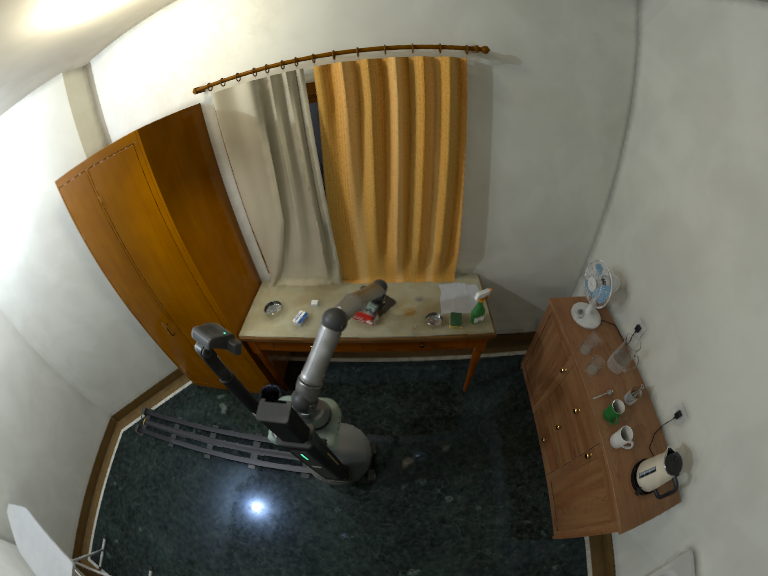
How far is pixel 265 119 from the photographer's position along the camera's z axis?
3.911 ft

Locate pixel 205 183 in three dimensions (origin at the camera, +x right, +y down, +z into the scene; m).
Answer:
(-0.944, -0.553, 1.293)

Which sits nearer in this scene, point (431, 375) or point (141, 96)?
point (141, 96)

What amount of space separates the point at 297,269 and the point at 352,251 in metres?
0.383

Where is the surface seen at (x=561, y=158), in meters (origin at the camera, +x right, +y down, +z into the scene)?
(0.972, -0.709, 1.302)

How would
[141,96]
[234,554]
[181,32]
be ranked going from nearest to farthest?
1. [181,32]
2. [141,96]
3. [234,554]

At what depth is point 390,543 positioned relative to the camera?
1316mm

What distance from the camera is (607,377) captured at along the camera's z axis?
1182mm

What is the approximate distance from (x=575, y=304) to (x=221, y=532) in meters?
2.797

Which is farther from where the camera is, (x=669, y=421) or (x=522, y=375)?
(x=522, y=375)

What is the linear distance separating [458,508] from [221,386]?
2.060 m

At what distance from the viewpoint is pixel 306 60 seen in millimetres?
986

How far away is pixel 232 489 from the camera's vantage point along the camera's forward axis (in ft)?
5.120

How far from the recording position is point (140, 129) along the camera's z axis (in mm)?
777

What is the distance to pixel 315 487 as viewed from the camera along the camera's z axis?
1.612 m

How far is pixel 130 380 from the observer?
187.8 cm

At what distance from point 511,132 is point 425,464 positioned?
2040 millimetres

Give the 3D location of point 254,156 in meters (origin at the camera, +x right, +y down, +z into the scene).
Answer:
(-0.656, -0.666, 1.291)

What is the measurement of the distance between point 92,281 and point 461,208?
2550 mm

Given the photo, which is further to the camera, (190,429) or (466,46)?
(190,429)

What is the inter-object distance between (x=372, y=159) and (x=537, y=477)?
85.97 inches

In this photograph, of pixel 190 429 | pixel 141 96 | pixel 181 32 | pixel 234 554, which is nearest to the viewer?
pixel 181 32

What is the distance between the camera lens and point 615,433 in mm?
924
